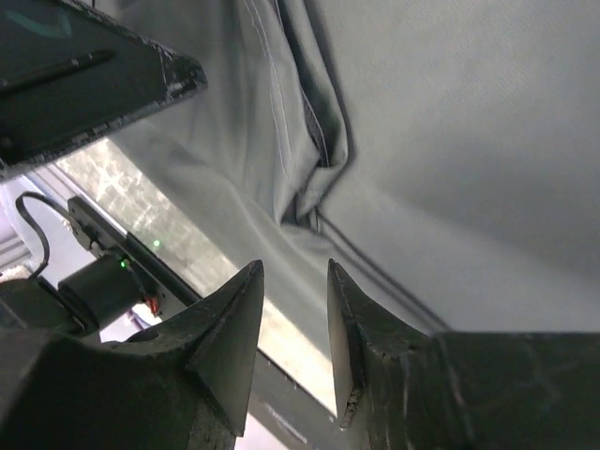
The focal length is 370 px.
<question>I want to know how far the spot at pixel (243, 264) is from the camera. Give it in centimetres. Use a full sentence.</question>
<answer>The distance from the camera to the spot at pixel (243, 264) is 28.4cm.</answer>
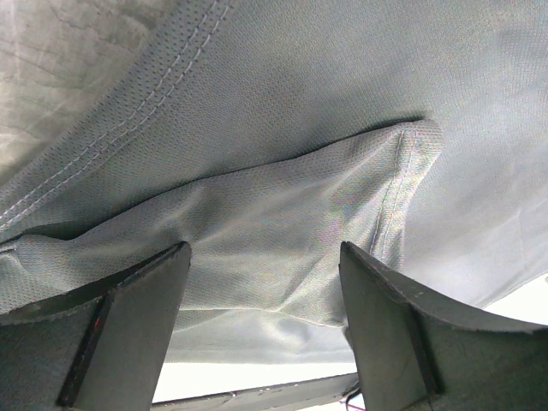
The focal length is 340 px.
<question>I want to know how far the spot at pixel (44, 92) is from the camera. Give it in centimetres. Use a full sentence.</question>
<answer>The distance from the camera to the spot at pixel (44, 92) is 8.2cm.</answer>
